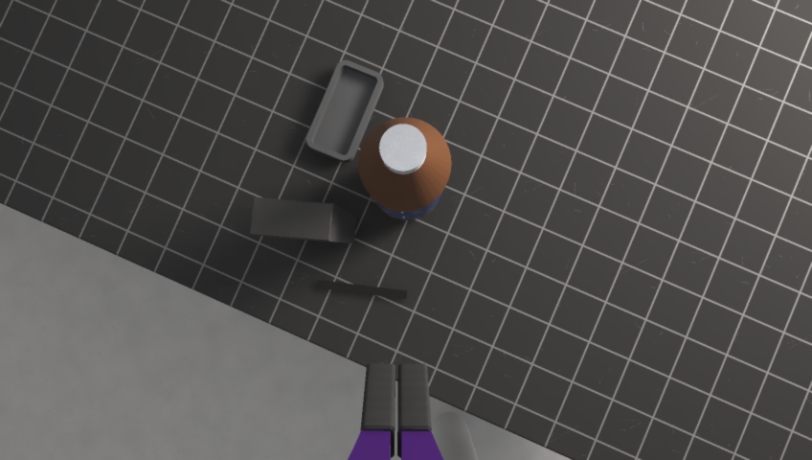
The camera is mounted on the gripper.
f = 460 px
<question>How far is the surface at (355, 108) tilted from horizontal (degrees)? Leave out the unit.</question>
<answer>0</answer>
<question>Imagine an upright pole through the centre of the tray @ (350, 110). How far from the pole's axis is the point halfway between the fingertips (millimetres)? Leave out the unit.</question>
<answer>183</answer>
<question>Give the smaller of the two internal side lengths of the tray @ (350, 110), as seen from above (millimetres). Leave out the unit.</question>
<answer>39</answer>
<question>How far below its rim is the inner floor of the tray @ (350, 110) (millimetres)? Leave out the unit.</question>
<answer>8</answer>
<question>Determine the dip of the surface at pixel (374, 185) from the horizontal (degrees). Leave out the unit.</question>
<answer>58</answer>
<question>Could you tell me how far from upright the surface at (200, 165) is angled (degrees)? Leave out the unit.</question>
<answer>90</answer>
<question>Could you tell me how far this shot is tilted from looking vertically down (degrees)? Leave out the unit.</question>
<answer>3</answer>
